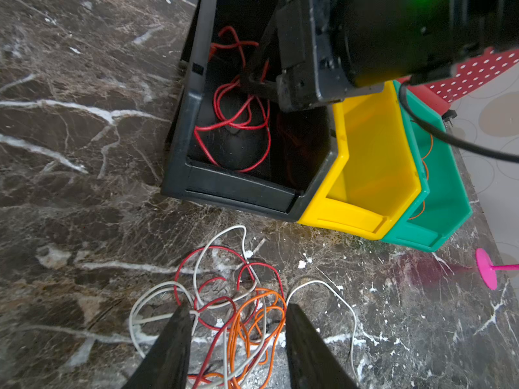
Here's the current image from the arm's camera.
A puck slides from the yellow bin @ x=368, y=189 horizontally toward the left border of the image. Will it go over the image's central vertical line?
yes
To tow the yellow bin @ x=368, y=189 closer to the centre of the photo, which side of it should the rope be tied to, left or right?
left
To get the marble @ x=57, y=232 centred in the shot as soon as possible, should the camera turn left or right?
left
